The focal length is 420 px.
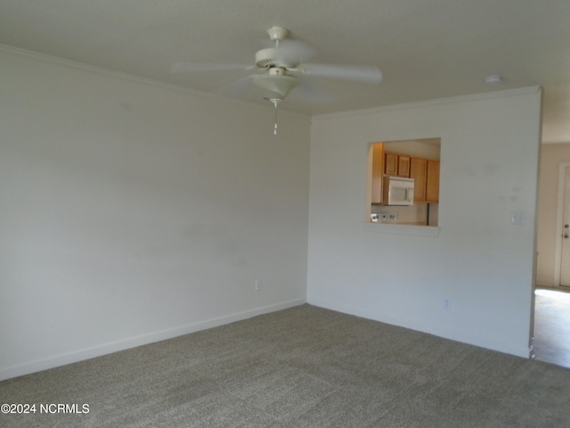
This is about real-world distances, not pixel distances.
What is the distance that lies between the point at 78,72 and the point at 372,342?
3527mm

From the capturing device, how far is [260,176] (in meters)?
4.80

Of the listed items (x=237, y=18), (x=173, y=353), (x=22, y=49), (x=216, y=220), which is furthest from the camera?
(x=216, y=220)

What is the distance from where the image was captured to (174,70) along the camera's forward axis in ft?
8.08

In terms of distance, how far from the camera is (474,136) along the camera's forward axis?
4.04 m

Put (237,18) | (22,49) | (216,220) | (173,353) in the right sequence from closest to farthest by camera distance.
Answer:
(237,18) → (22,49) → (173,353) → (216,220)

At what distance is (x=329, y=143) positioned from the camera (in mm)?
5230

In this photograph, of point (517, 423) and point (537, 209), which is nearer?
point (517, 423)

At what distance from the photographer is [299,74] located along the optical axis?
2.54m

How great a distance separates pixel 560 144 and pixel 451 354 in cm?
476

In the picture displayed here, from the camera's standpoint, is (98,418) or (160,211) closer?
(98,418)

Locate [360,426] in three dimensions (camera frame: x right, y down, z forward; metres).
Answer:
(0.46, 1.30, 2.55)

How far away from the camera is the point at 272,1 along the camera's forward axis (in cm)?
217

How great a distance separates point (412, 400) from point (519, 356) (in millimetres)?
1520

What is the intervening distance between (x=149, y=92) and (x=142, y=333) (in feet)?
7.24

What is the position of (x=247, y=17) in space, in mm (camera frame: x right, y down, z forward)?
(-216, -1121, 2379)

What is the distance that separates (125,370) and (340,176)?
3.17 metres

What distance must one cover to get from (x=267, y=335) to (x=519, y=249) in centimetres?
250

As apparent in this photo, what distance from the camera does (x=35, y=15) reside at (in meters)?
2.46

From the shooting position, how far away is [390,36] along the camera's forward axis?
261 centimetres

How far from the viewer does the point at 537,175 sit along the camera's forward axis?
3.70 metres

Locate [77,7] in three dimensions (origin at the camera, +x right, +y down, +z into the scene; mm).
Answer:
(-1161, -1156, 2336)
